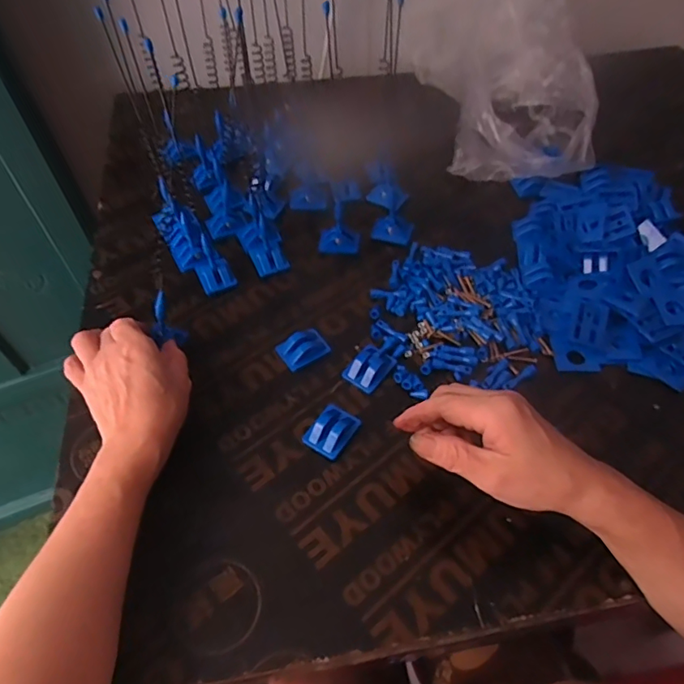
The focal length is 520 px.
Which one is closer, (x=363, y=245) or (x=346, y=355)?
(x=346, y=355)

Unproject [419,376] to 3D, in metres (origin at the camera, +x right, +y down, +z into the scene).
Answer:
(0.073, 0.033, 0.476)

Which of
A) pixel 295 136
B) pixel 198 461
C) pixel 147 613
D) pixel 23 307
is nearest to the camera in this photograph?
pixel 147 613

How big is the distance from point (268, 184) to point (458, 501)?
0.451m

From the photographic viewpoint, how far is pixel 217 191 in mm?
637

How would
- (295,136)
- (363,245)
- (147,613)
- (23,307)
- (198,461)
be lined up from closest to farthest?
(147,613) → (198,461) → (363,245) → (295,136) → (23,307)

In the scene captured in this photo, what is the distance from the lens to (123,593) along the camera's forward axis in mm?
341

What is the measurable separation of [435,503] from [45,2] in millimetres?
832

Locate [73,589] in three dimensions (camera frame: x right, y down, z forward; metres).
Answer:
(-0.162, 0.150, 0.303)

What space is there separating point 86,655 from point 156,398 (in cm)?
17.8

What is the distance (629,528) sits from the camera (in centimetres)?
30.8

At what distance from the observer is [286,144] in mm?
674

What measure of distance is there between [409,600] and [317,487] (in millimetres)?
111

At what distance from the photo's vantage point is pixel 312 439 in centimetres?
42.8

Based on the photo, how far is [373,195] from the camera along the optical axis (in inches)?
25.08

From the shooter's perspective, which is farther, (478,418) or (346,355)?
(346,355)

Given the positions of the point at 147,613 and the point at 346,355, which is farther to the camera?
the point at 346,355

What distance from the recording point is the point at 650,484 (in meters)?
0.413

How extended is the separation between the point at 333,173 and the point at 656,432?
0.462 m

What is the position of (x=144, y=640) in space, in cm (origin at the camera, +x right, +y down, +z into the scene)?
(-13.2, 20.0, 33.2)

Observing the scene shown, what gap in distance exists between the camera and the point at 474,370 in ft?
1.562

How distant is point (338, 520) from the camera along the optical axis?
39.2cm

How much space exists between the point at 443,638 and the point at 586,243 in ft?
1.426
